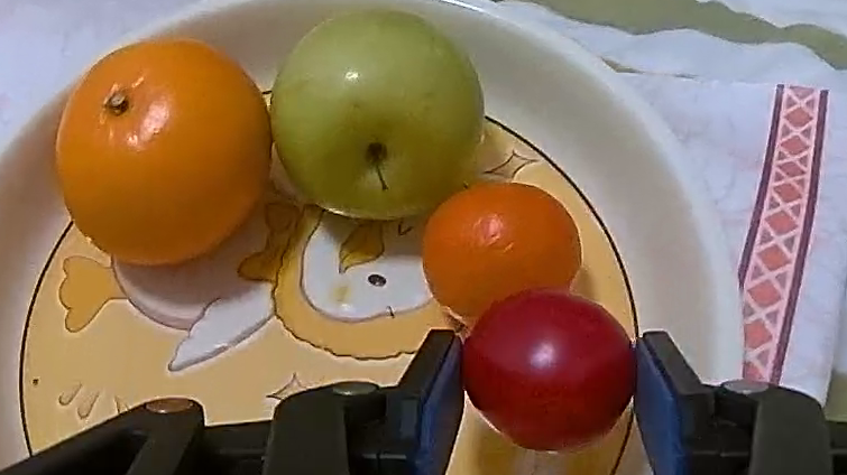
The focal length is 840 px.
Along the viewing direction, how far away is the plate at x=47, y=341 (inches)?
From the lens, the plate at x=47, y=341 is about 7.6 inches away.
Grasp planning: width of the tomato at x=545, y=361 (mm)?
A grasp on the tomato at x=545, y=361 requires a jaw opening of about 28 millimetres.
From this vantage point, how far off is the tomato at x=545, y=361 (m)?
The estimated depth of the tomato at x=545, y=361 from the camera is 0.132 metres.
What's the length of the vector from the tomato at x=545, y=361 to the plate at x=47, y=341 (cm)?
The tomato at x=545, y=361 and the plate at x=47, y=341 sit about 14.8 centimetres from each other.
